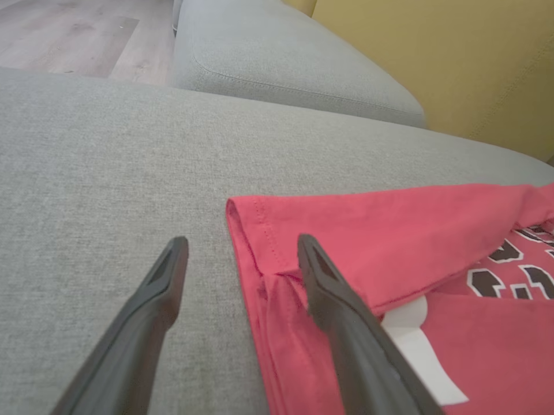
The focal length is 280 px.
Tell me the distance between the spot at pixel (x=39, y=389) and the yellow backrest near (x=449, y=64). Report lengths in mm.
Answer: 879 millimetres
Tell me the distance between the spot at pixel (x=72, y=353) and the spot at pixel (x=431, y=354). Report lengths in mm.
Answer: 150 millimetres
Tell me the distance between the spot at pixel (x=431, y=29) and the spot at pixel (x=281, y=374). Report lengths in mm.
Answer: 917 millimetres
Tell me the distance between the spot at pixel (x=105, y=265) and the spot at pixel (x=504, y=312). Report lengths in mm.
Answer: 207 millimetres
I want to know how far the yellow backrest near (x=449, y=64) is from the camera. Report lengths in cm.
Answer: 70 centimetres
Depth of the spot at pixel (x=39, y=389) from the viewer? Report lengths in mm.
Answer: 84 millimetres
